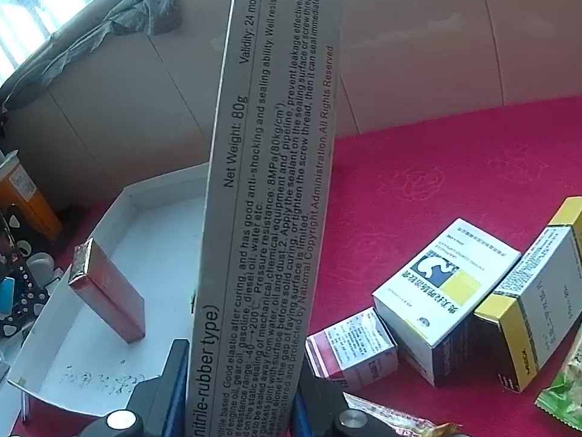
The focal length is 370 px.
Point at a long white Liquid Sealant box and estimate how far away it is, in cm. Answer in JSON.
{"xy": [269, 176], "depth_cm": 8.1}
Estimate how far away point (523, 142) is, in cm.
28.1
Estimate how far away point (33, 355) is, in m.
0.336
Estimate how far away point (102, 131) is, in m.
0.512
